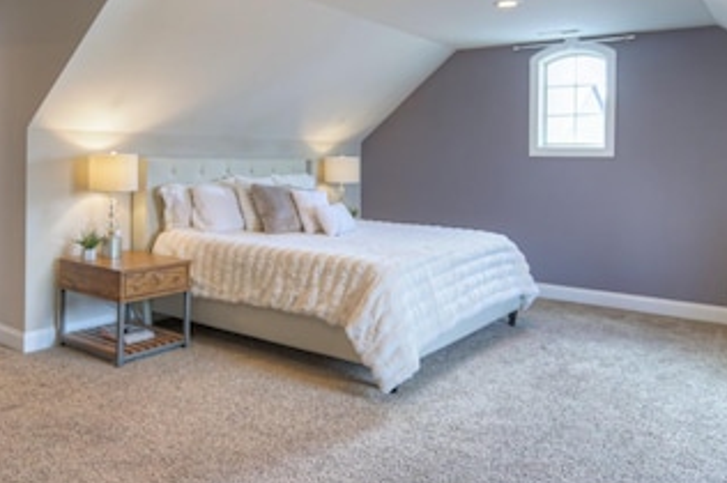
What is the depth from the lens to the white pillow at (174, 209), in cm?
488.3
